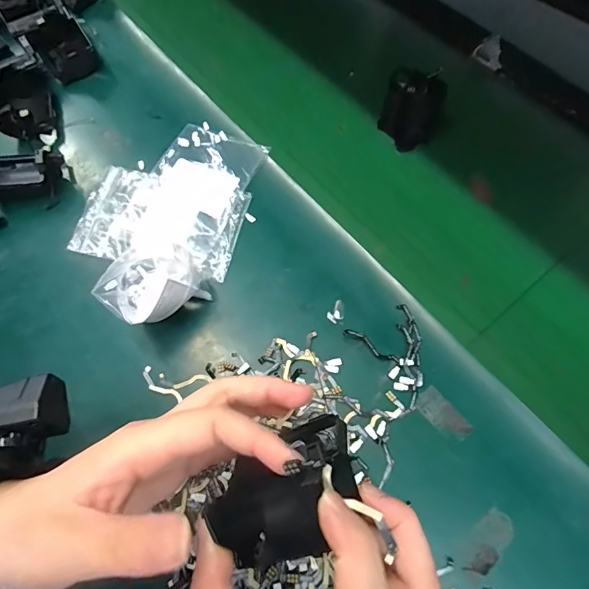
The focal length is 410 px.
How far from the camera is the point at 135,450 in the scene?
0.577 feet

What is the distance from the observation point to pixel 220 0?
53.2 cm

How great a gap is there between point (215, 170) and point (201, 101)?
101mm

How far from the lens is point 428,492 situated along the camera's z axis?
0.962 ft

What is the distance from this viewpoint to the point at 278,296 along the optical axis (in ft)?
1.17

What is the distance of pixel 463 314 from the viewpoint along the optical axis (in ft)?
1.19

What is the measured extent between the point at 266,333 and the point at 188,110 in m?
0.27

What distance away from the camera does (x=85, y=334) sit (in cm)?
34.8

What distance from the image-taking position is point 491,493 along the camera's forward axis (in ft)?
0.96

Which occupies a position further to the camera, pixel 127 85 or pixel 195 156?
pixel 127 85

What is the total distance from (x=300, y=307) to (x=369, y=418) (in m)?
0.11

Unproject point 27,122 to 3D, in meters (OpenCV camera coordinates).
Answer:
(-0.277, -0.178, 0.417)

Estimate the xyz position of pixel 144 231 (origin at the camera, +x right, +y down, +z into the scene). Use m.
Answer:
(-0.141, -0.059, 0.382)

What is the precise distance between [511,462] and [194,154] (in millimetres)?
390

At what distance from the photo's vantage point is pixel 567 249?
53.7cm

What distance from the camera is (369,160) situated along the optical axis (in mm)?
443

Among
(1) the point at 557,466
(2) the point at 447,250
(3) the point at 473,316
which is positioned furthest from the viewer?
(2) the point at 447,250

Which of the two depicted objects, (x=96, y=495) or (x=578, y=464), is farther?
(x=578, y=464)

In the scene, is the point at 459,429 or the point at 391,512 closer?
the point at 391,512

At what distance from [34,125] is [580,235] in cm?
65.5

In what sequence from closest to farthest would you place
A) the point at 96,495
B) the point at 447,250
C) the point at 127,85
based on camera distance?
the point at 96,495 < the point at 447,250 < the point at 127,85

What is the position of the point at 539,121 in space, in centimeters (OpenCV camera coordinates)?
(28.9, -20.5, 48.2)

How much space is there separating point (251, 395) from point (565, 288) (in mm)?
310
